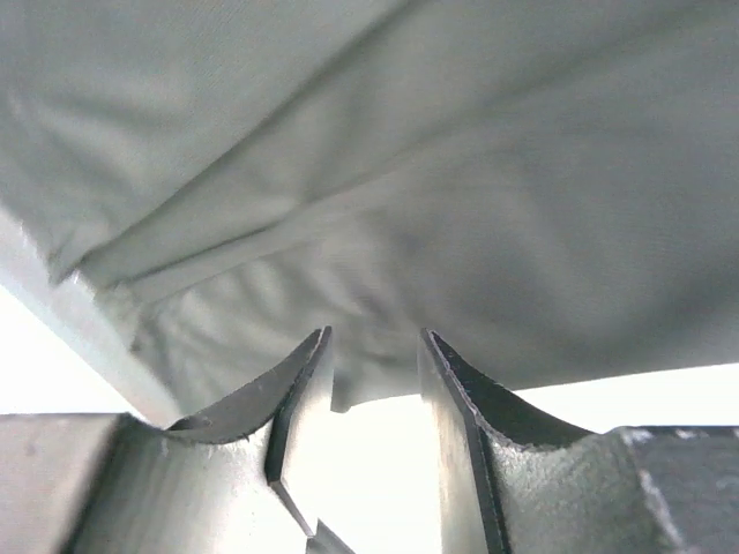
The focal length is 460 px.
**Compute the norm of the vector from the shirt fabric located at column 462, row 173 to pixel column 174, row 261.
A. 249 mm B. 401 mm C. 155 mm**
C. 155 mm

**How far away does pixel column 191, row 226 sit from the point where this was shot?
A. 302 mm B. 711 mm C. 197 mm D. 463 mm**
C. 197 mm

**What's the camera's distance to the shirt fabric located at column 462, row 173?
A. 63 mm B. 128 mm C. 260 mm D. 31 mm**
B. 128 mm

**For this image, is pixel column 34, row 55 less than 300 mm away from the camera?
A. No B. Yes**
B. Yes

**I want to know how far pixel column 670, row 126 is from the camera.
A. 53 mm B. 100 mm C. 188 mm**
B. 100 mm

